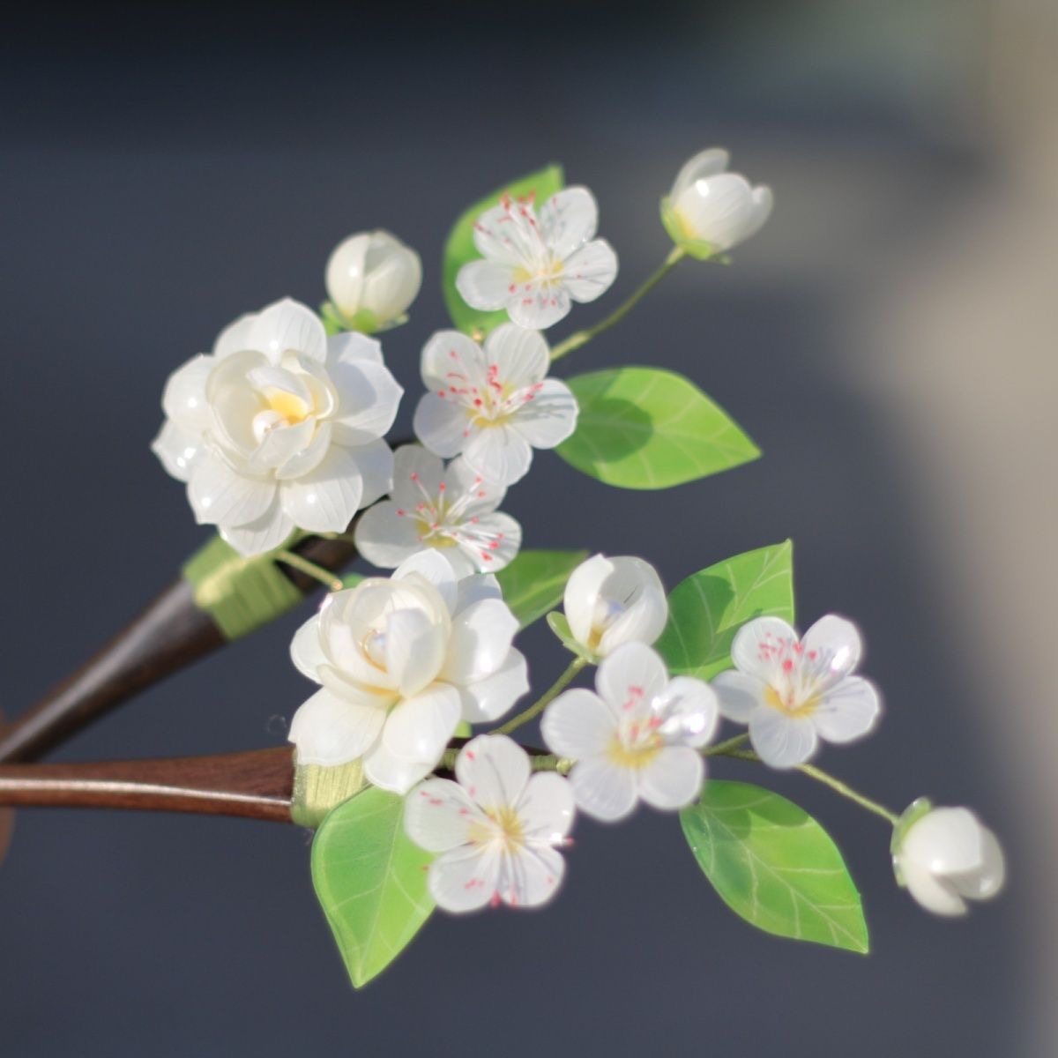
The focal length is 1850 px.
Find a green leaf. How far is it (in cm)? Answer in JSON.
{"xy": [650, 430], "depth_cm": 22.4}
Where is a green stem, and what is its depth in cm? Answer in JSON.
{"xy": [620, 309], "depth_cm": 23.0}
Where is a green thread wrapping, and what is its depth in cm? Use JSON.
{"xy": [238, 588], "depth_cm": 24.3}
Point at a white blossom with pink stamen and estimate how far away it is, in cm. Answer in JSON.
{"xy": [797, 688], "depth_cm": 18.7}
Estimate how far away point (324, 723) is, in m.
0.187
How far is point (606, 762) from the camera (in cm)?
17.8
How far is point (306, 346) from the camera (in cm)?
20.4
